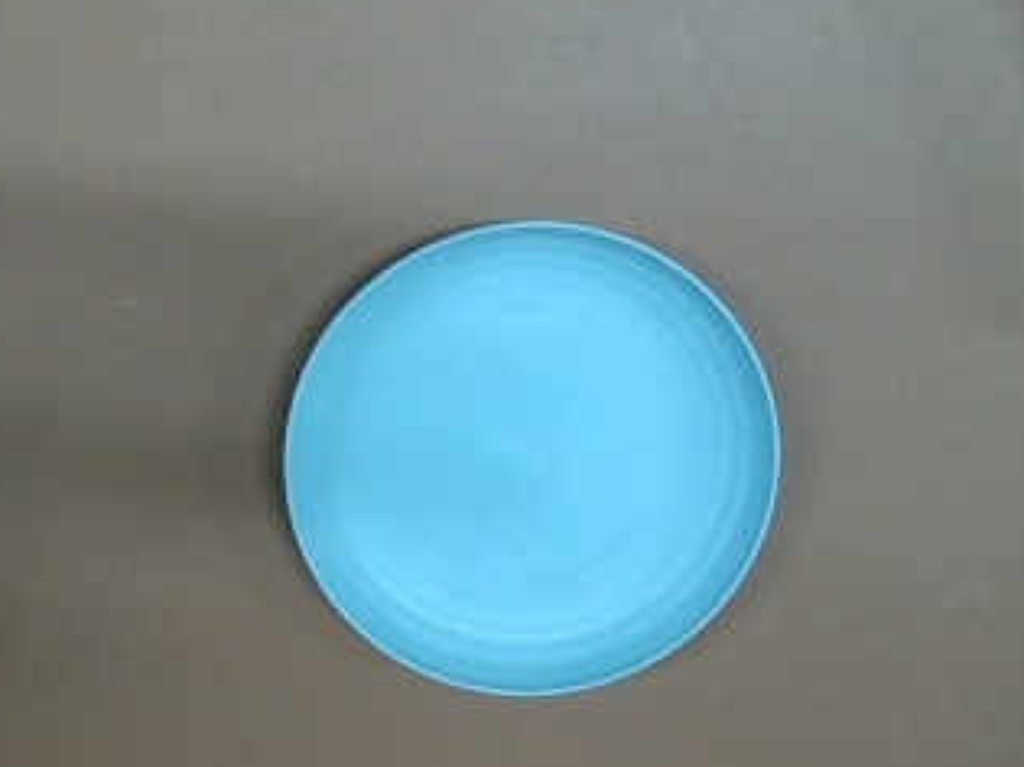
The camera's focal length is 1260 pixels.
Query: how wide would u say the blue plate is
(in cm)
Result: 20.3 centimetres.
